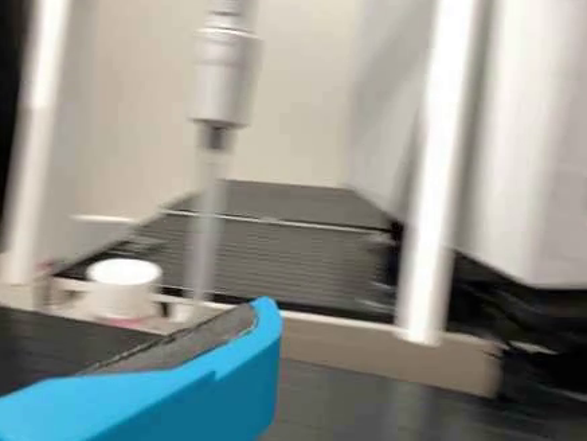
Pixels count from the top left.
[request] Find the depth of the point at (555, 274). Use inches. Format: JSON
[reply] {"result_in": 14}
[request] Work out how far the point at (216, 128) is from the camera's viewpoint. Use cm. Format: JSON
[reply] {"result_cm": 38}
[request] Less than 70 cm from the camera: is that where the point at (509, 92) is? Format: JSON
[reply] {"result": true}
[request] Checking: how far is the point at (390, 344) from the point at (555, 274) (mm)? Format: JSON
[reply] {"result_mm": 123}
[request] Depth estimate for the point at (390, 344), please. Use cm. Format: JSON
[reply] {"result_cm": 42}
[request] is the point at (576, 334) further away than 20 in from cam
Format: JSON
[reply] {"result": false}
